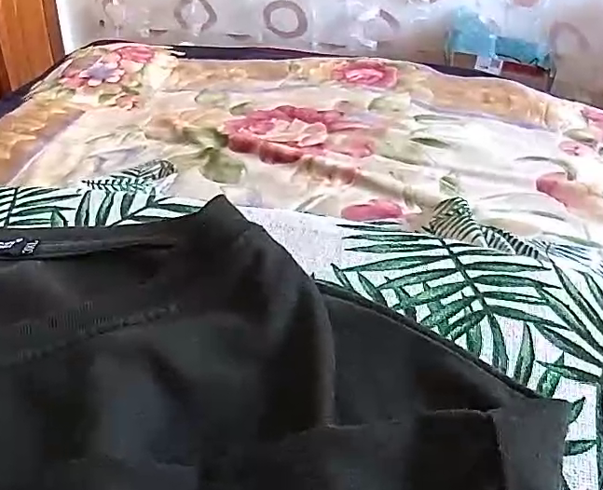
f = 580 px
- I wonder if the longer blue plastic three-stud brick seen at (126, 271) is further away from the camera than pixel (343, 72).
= Not in frame.
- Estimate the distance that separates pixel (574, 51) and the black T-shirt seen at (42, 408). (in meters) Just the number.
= 1.88
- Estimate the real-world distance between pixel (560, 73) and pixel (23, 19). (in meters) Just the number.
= 1.78
